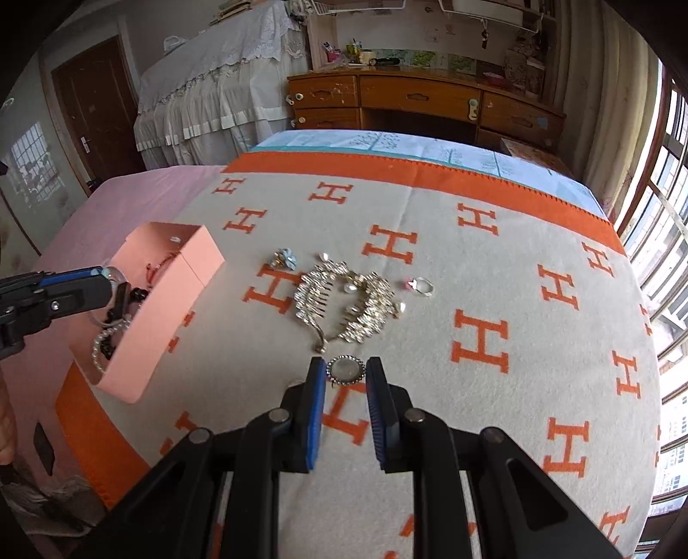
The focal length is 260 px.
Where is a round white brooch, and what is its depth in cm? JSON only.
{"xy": [345, 370], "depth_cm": 11.7}
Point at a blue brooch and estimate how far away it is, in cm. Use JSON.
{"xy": [284, 259], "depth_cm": 22.5}
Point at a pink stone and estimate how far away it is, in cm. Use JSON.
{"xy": [419, 286], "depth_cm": 20.6}
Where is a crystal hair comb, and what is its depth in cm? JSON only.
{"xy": [344, 303], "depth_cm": 20.2}
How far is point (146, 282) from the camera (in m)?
0.24
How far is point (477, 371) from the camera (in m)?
0.16
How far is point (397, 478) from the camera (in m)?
0.13
